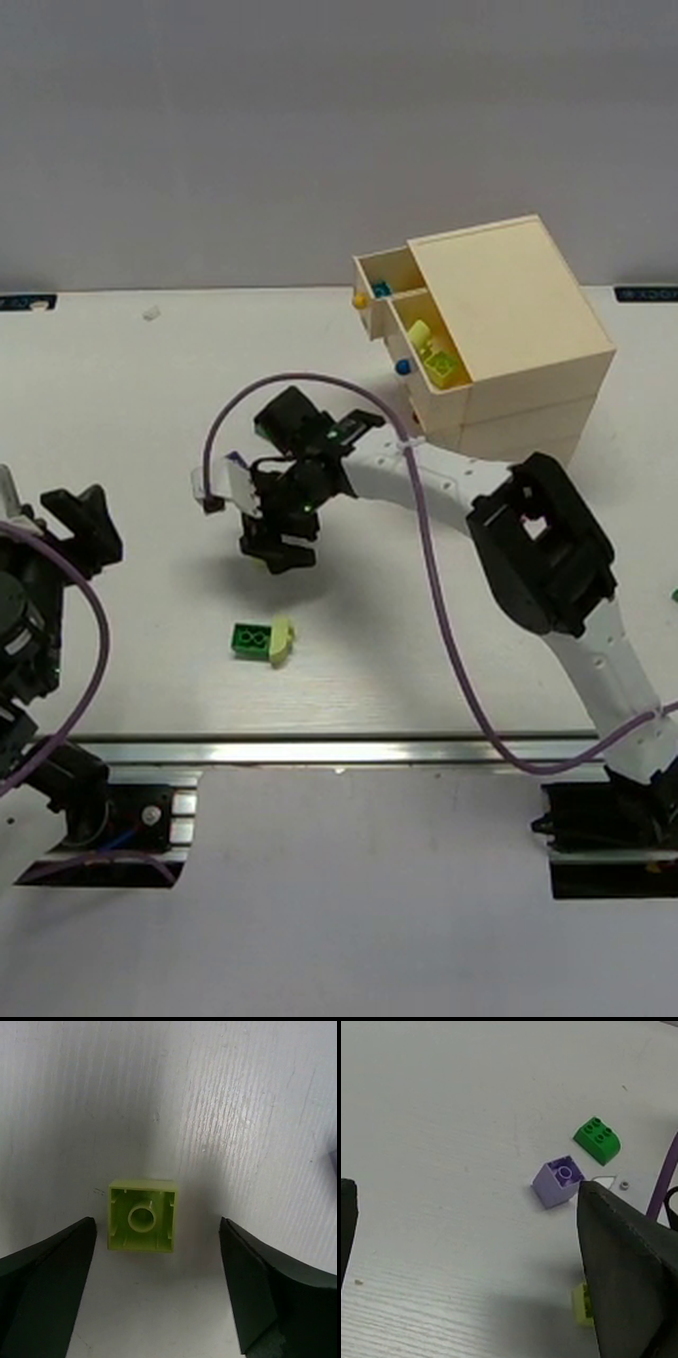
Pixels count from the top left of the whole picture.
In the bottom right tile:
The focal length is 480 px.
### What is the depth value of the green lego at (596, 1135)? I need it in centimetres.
About 53.1cm.

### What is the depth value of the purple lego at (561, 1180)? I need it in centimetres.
About 46.0cm.

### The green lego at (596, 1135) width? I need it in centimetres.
About 5.2cm.

